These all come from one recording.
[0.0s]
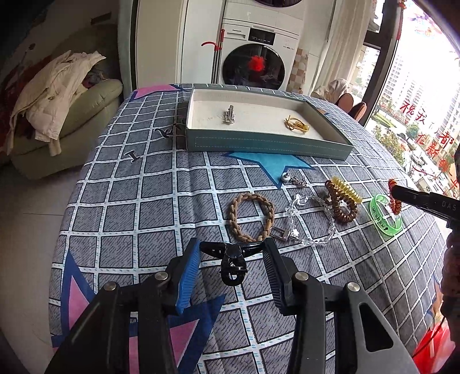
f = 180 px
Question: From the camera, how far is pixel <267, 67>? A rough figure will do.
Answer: 1093 mm.

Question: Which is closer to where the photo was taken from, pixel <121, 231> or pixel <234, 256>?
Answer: Pixel <234, 256>.

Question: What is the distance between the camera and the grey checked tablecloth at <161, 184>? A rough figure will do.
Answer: 194 mm.

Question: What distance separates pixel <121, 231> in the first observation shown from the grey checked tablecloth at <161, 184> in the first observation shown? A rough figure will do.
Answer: 72 mm.

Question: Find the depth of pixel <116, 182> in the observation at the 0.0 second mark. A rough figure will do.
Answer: 189 mm.

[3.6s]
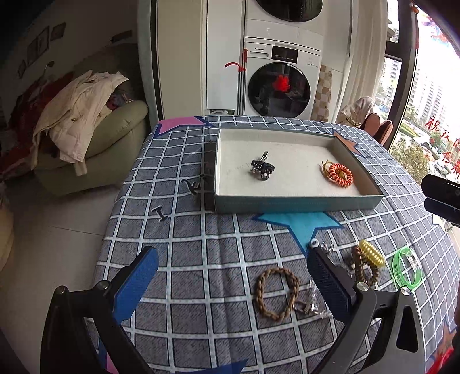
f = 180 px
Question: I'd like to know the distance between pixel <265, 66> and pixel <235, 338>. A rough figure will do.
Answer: 1405 mm.

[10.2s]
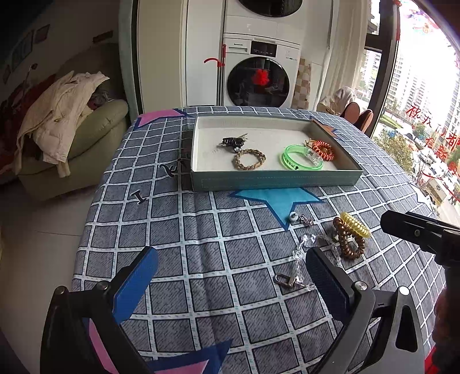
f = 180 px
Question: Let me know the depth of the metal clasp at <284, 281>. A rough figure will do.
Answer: 162 mm.

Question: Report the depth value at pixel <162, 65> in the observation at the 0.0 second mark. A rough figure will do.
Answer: 781 mm.

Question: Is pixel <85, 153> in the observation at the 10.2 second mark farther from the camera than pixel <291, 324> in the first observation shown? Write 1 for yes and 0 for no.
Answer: 1

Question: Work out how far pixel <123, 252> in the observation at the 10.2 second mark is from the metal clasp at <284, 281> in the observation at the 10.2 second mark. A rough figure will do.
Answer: 182 mm.

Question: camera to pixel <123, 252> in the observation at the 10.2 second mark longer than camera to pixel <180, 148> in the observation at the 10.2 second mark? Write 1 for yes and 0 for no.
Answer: 0

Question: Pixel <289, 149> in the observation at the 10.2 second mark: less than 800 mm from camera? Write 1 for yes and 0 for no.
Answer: 1

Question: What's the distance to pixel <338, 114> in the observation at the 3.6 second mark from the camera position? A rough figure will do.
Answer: 973 mm.

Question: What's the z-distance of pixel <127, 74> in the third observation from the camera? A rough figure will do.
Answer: 745 mm.

